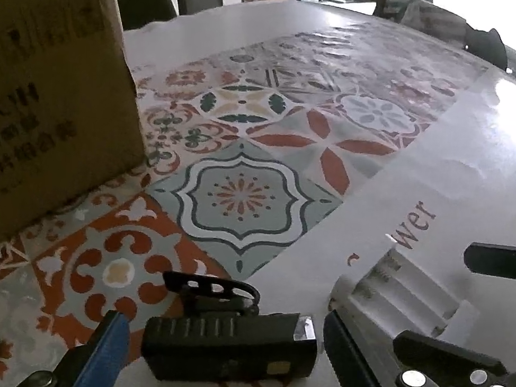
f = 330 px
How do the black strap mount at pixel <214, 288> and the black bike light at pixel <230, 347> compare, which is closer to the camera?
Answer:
Closer: the black bike light
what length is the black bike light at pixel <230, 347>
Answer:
Around 67 mm, longest side.
